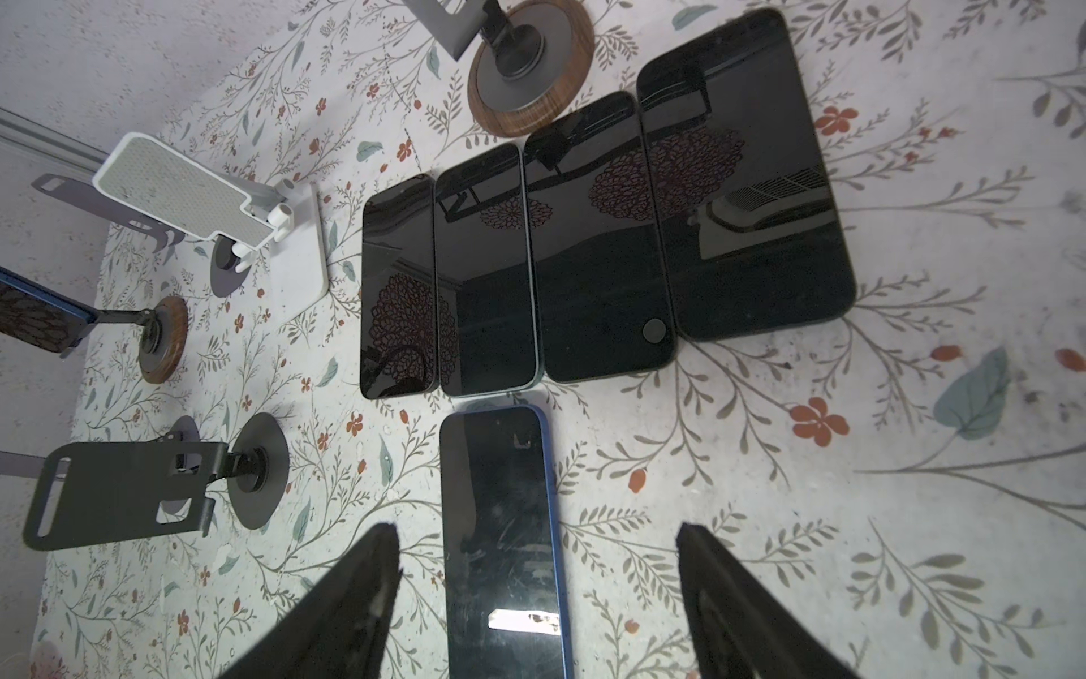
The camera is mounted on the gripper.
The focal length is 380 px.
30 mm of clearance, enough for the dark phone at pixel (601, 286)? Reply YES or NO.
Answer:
NO
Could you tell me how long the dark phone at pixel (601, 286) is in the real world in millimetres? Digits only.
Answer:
145
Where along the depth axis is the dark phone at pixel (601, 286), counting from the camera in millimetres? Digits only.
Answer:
201
